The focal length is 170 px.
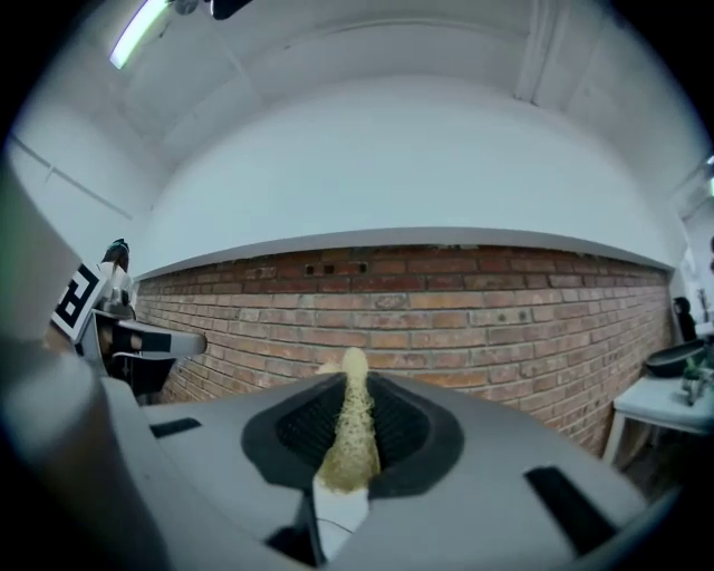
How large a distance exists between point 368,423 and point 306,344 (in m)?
0.485

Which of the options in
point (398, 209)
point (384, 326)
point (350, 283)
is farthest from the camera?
point (350, 283)

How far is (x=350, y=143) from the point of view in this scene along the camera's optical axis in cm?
55.9

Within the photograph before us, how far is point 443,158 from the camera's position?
46.2 cm

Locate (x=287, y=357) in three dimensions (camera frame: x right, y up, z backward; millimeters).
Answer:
(-242, -239, -525)

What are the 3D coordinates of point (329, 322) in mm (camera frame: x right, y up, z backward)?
(-93, -115, -532)

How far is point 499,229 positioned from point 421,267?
258mm

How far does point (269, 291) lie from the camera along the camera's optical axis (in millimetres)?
609

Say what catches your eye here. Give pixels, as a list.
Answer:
- yellow sponge (350,441)

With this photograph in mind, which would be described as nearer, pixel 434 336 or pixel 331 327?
pixel 434 336

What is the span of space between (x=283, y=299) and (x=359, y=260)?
0.310 meters

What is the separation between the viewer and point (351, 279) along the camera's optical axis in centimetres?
55.7

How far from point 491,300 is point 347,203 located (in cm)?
54.0

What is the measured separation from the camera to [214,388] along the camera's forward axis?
1.779 feet

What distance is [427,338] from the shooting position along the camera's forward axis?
46.4cm

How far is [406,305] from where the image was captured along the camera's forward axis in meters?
0.503

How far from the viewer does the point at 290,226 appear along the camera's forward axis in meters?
0.491

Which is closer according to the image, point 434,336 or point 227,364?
point 434,336
